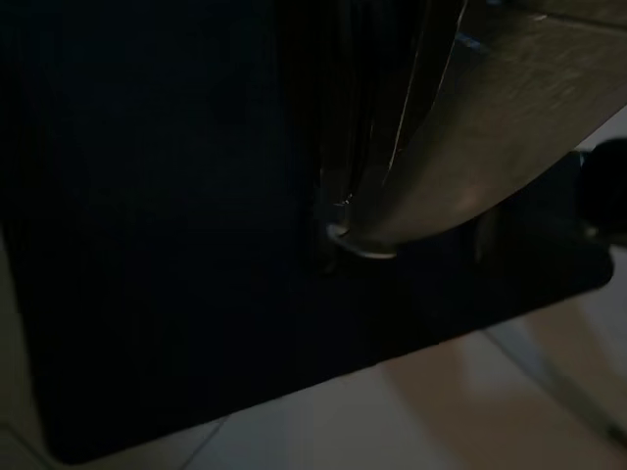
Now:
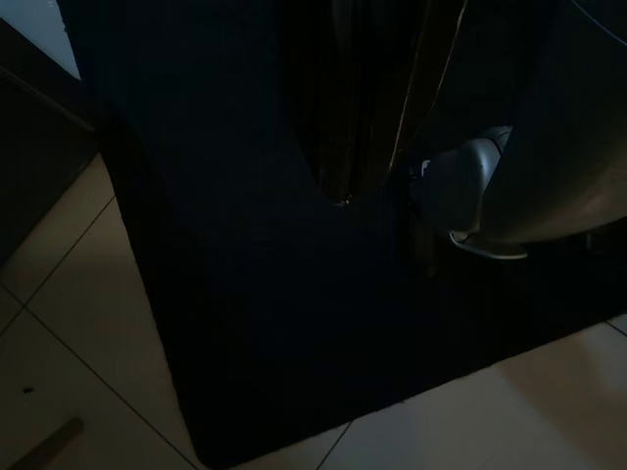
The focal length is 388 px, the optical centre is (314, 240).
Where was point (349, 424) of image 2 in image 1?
[224, 419]
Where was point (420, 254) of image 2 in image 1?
[318, 248]
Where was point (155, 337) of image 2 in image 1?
[9, 310]
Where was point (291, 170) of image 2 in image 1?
[195, 143]
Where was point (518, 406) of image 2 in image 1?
[394, 407]
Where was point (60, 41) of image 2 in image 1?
out of view
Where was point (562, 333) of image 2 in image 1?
[442, 339]
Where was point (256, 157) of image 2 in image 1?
[158, 122]
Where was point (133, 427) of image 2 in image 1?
out of view
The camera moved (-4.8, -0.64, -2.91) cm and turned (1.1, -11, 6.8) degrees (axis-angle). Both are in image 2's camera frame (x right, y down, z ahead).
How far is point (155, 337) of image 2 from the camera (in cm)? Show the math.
Same point in image 1: (9, 310)
Lens distortion: too large to triangulate
Depth by eye ~ 69.7 cm
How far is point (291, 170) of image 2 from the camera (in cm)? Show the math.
Same point in image 1: (195, 143)
Lens distortion: small
Corrected for the turn = (195, 143) rotated by (-1.1, 11, -6.8) degrees = (263, 164)
Shift in x = 263 - 291 = -28 px
Pixels from centre = 263 - 314 = -51 px
Depth = (focal length * move right - pixels from centre * move ahead) / shift = (388 * (-4.8) - (-51) * (-2.91)) / (-28) = (-1862.4 - 148.41) / (-28) = -2010.81 / (-28) = 71.8 cm
